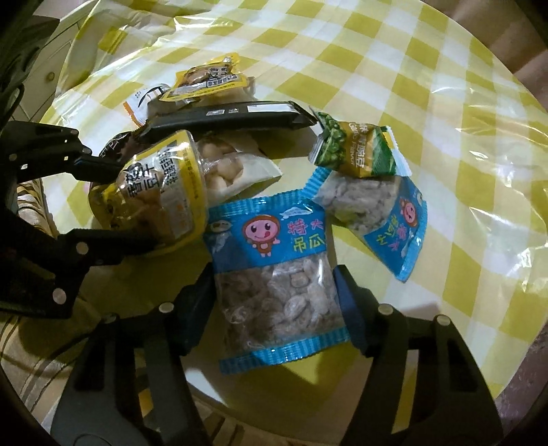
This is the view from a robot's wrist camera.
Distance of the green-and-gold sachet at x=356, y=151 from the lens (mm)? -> About 115 millimeters.
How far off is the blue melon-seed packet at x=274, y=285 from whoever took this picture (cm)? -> 9.6 centimeters from the camera.
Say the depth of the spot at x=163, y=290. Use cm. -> Roughly 11.1 centimeters.
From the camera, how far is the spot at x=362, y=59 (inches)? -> Close to 9.0 inches.
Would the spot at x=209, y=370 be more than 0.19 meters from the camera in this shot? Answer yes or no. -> no
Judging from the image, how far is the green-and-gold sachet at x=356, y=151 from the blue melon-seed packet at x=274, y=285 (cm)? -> They're about 8.8 centimeters apart.
